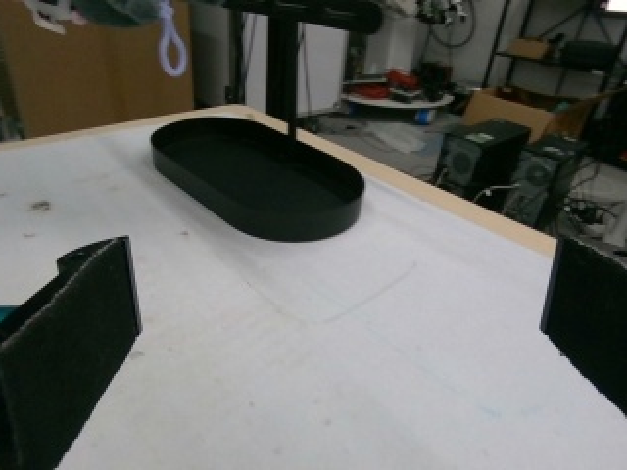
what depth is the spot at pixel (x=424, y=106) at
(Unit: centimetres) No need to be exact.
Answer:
287cm
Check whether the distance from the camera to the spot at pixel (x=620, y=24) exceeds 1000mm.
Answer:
yes
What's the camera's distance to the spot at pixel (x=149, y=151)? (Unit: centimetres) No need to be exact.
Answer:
55cm
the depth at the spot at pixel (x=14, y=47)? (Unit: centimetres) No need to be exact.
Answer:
148cm
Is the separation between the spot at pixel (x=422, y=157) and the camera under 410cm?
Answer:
yes
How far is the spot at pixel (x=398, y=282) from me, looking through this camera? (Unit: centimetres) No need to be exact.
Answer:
36cm
